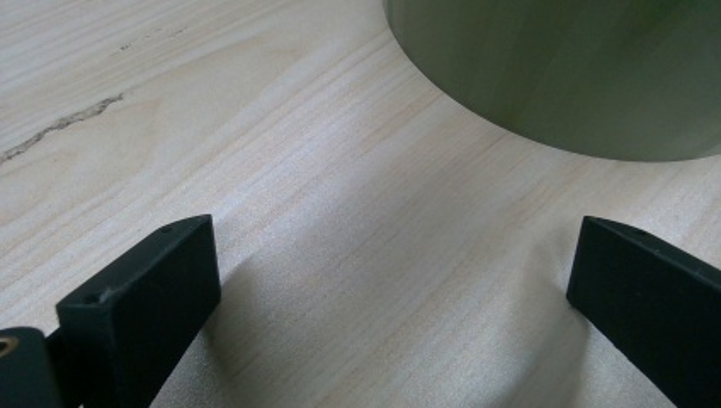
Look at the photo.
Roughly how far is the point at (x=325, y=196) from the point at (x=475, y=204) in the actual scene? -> 4.5 centimetres
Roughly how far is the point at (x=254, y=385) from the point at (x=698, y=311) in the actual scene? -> 9.0 centimetres
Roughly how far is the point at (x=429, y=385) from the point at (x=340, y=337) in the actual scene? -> 2.4 centimetres
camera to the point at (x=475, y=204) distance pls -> 11.0 centimetres
